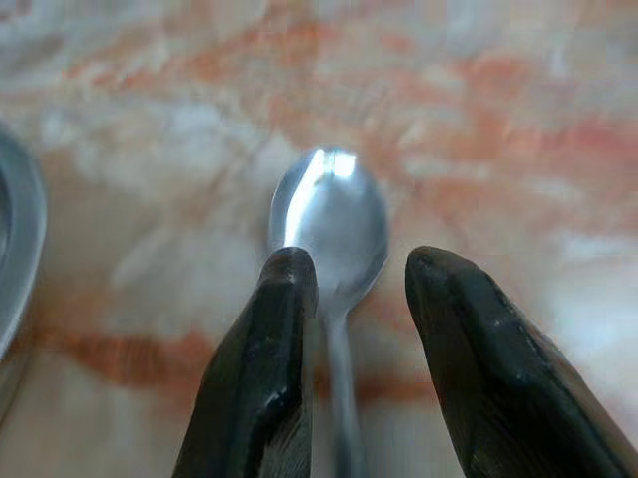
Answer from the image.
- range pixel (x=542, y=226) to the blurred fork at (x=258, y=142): not in the image
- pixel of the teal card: teal card not found
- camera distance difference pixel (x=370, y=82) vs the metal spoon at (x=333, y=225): 2.1 inches
